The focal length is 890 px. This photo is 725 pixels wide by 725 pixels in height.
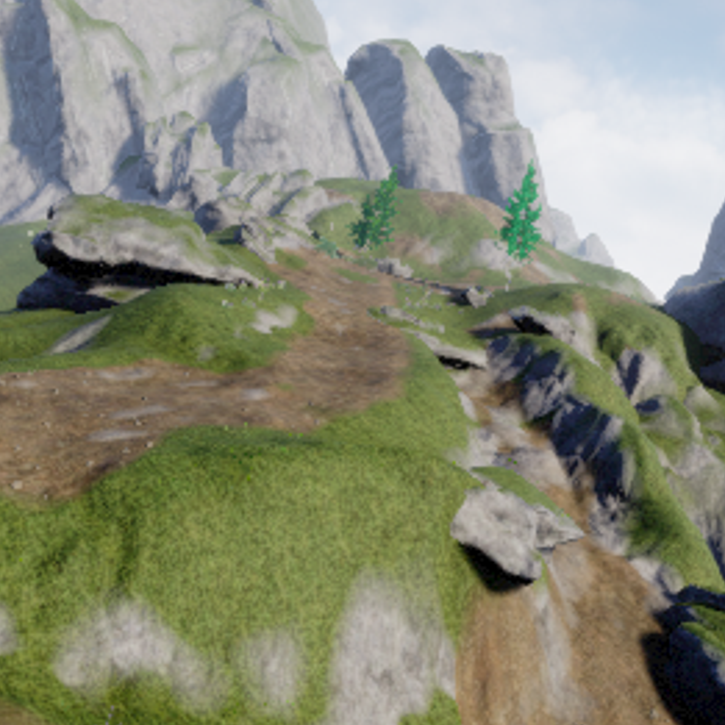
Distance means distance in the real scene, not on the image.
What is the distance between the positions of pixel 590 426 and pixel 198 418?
72.3 feet

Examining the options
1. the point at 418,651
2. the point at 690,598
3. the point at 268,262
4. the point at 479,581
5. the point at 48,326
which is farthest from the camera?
the point at 268,262

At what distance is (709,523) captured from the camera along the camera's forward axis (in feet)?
166

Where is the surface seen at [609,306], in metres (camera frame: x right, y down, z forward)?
(18.72, -4.37, 66.47)

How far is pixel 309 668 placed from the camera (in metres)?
25.6

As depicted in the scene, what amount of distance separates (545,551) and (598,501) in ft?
32.4

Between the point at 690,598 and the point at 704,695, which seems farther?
the point at 690,598

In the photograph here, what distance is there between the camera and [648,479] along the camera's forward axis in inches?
1627

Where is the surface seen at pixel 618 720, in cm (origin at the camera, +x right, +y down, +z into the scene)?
(826, 1131, 3003)

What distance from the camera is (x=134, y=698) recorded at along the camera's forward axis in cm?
2300

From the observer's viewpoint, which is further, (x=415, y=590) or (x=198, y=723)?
(x=415, y=590)

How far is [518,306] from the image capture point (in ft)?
199

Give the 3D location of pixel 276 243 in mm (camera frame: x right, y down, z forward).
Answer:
(-6555, -9396, 68054)

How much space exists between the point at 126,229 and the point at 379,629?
34137mm

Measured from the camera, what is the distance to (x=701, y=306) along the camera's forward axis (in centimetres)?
6852

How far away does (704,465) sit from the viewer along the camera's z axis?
52.6m

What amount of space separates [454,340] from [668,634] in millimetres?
24313

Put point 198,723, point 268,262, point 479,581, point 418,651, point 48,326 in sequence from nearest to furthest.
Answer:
point 198,723 < point 418,651 < point 479,581 < point 48,326 < point 268,262

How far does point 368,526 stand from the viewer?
28313 mm

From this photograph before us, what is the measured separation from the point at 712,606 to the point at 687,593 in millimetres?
1212

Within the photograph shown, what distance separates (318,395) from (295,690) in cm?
1420

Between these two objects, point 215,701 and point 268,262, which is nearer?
point 215,701

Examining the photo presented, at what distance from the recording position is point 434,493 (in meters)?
29.7
